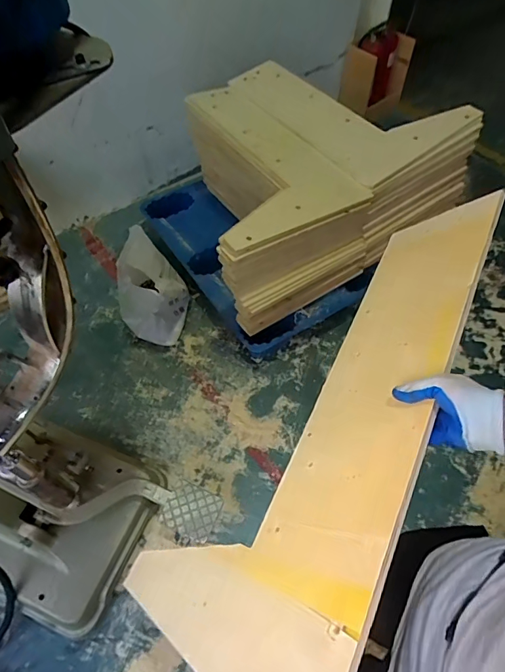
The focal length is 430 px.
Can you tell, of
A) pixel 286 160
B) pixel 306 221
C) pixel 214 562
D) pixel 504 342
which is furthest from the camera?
pixel 504 342

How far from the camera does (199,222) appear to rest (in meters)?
1.958

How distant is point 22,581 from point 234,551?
89.6 centimetres

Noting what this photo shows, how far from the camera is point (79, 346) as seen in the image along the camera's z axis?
179.3cm

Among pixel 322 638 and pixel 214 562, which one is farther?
pixel 214 562

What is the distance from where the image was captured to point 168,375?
1.707 meters

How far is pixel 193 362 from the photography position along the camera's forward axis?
1.718m

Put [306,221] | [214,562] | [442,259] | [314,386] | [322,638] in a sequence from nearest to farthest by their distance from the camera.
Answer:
[322,638] → [214,562] → [442,259] → [306,221] → [314,386]

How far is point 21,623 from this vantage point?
4.050 feet

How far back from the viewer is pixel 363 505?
20.64 inches

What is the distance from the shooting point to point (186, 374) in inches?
67.04

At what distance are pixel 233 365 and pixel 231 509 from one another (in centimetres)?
54.8

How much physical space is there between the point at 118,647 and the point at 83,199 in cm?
186.6

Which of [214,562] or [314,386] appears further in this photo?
[314,386]

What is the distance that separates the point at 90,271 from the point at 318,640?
6.232 ft

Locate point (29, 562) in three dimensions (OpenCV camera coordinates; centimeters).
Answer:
(-62.5, 63.8, 121.3)

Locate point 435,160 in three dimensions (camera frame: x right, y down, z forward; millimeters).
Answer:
(729, -700, 1719)

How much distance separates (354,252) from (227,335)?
60.6 centimetres

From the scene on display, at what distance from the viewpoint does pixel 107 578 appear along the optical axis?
1267mm

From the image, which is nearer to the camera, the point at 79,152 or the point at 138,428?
the point at 138,428

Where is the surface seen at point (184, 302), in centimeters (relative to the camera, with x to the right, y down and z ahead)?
(-29.4, -14.6, 187.0)

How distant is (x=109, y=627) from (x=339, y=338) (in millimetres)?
1273

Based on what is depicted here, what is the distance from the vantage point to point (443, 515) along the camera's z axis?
1.417 meters
